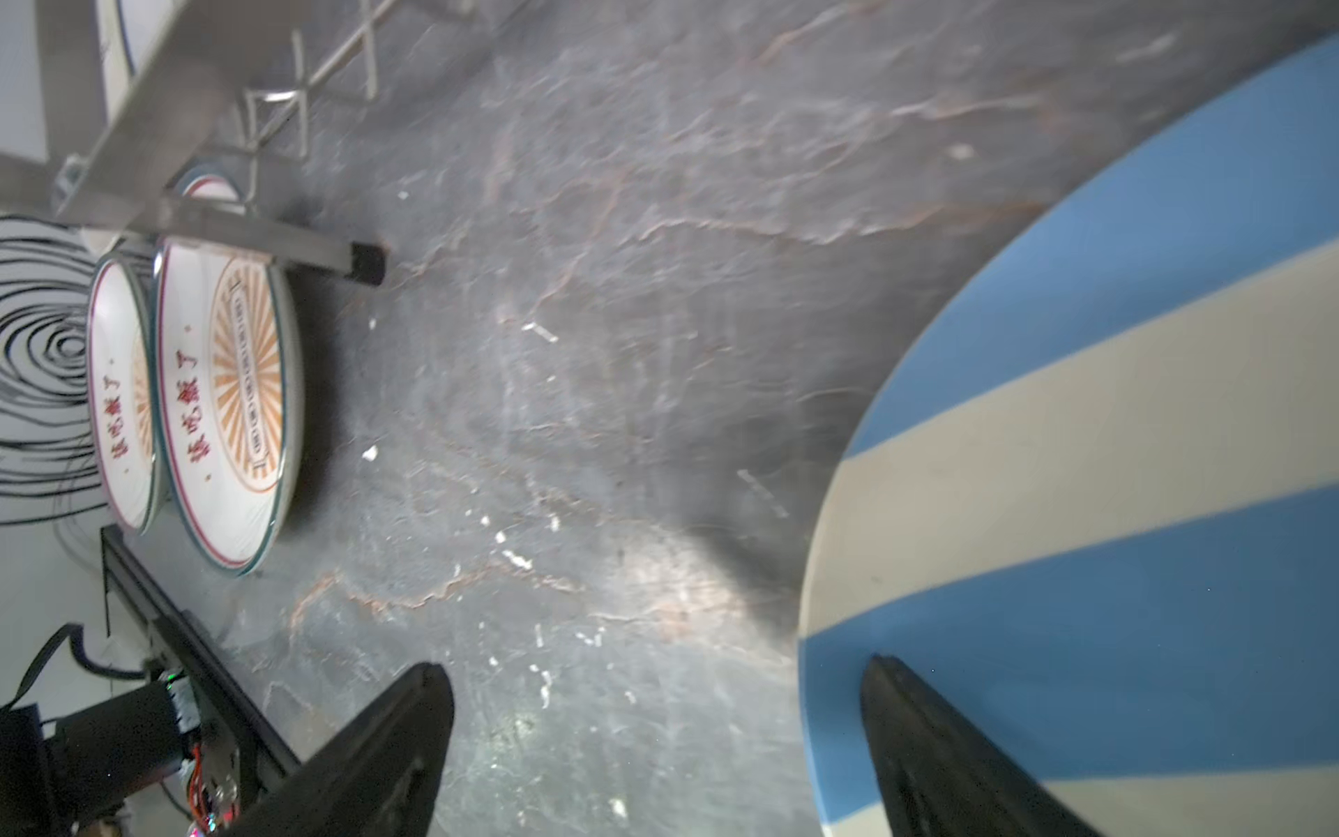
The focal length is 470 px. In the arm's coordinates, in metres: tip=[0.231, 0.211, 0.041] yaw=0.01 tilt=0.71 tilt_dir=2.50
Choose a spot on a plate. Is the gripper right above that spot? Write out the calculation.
Plate: pixel (230, 356)
Where the gripper would land: (720, 615)
Offset right in the picture ≈ -0.316 m
Offset up in the picture ≈ 0.073 m
Picture right, in the arm's axes = (cos(yaw), sin(yaw)) = (cos(0.01), sin(0.01)) = (1.000, 0.010)
Picture up, in the arm's axes = (-sin(yaw), cos(yaw)) = (-0.010, 1.000)
Move = offset right * picture right + offset up * picture up = -0.316 * (1.000, 0.010) + 0.073 * (-0.010, 1.000) = (-0.317, 0.070) m
Goal = tip + move = (0.231, 0.211) + (-0.317, 0.070) = (-0.086, 0.281) m
Distance to move = sqrt((-0.317)^2 + 0.070^2) = 0.325 m
Lined up (within 0.02 m)? 0.325 >= 0.02, so no
